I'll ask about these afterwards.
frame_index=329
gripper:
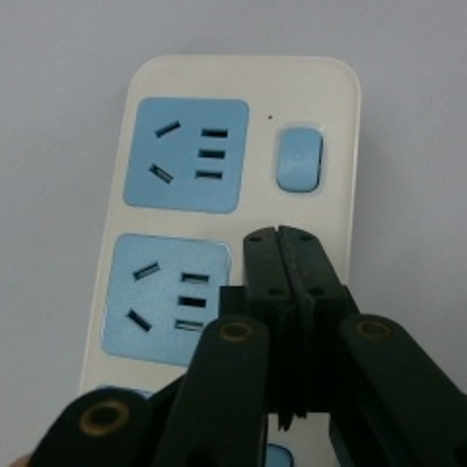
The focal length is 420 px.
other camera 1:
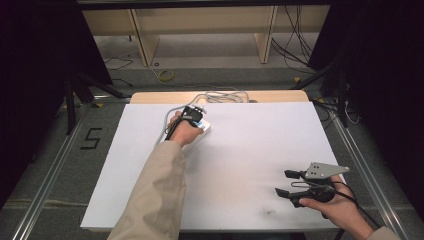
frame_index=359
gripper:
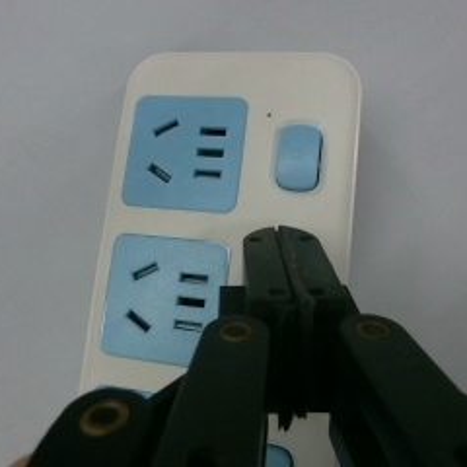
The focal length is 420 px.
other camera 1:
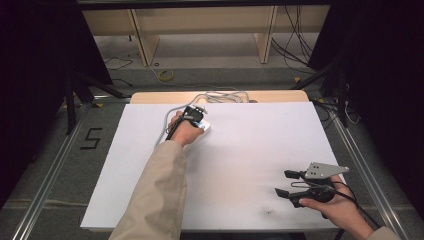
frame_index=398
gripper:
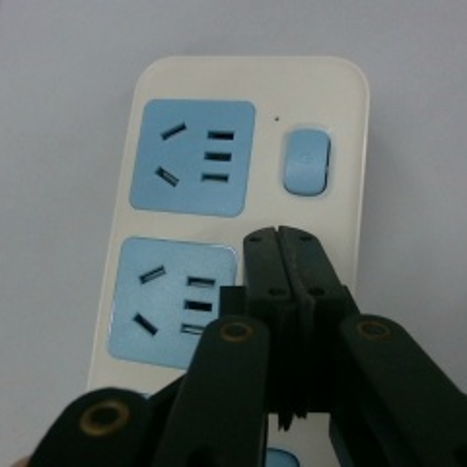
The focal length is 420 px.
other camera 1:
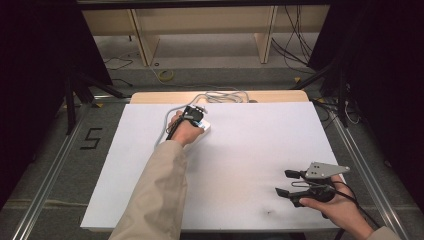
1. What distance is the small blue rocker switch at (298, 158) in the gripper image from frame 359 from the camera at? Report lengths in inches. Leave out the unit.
4.4
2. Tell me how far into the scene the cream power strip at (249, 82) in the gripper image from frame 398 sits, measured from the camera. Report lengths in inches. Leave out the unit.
4.8
